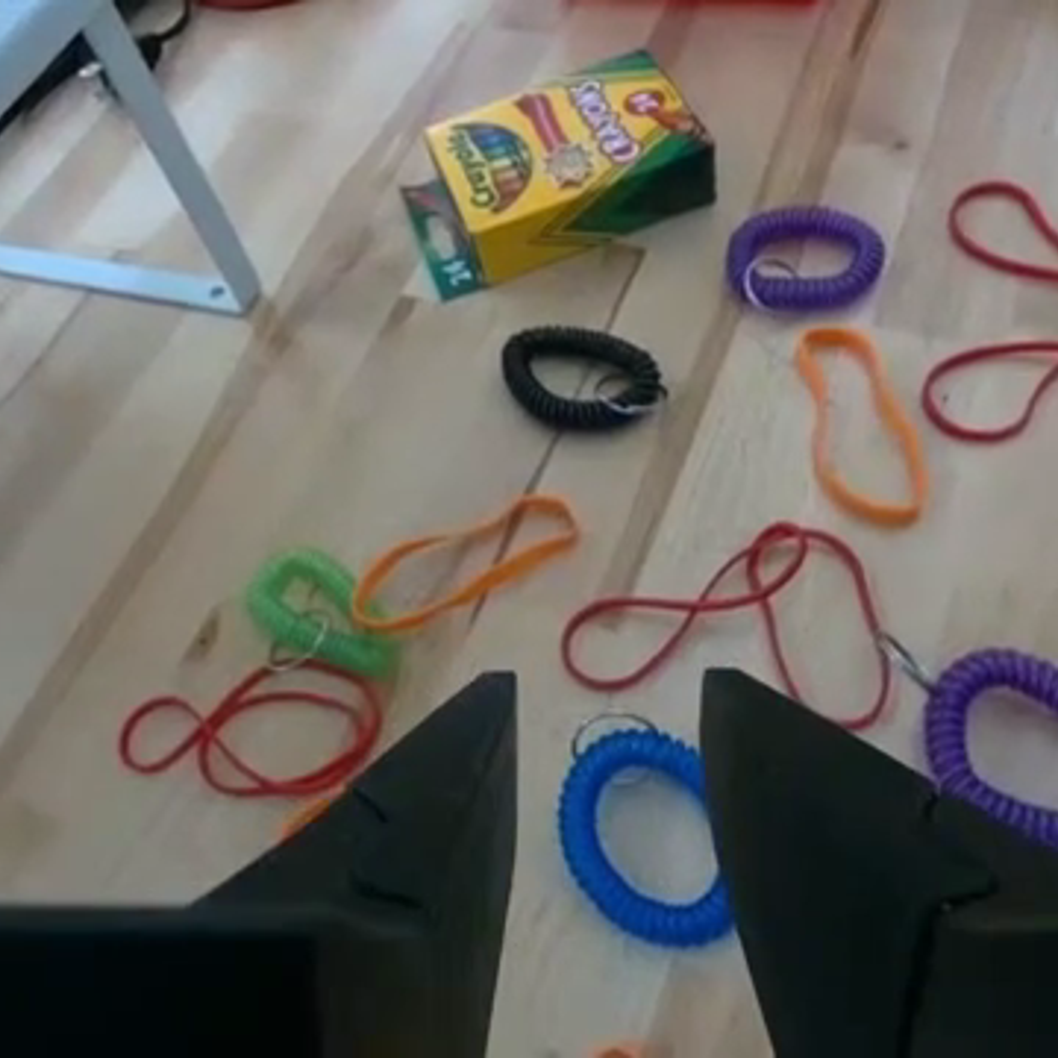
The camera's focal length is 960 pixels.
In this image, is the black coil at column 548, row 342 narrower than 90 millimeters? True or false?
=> true
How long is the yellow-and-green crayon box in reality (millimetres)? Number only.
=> 121
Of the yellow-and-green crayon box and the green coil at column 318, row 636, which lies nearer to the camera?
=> green coil
